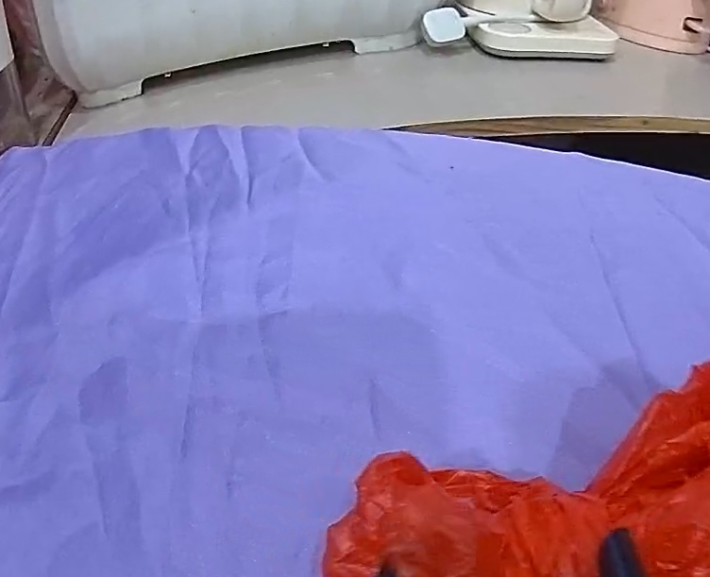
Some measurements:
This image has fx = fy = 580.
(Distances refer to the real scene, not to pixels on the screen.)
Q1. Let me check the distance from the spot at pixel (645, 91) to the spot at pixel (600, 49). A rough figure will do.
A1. Around 3 in.

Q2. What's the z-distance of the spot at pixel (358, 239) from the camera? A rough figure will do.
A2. Approximately 10 in.

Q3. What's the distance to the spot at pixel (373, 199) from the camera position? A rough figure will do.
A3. Around 10 in.

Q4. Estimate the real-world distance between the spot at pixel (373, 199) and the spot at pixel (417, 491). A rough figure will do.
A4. They're about 7 in apart.

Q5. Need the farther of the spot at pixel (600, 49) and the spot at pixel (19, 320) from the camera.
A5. It would be the spot at pixel (600, 49).

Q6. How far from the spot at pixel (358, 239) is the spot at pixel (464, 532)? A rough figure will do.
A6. Around 6 in, point to point.

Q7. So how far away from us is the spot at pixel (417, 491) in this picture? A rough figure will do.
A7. It's about 4 in away.

